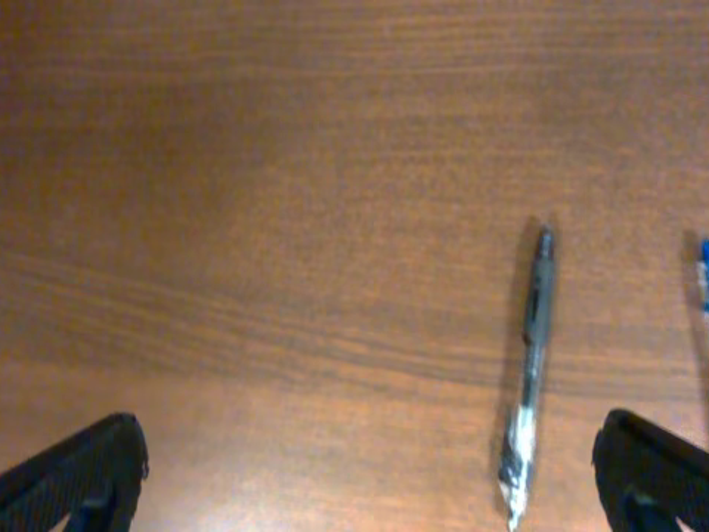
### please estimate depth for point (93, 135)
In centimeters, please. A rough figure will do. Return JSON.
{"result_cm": 30}

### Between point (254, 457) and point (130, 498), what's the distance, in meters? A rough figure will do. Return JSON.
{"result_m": 0.18}

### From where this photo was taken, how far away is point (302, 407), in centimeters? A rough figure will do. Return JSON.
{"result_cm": 25}

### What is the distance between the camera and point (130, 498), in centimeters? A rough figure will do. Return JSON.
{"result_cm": 9}

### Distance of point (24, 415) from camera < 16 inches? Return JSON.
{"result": true}

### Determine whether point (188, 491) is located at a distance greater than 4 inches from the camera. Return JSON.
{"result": true}

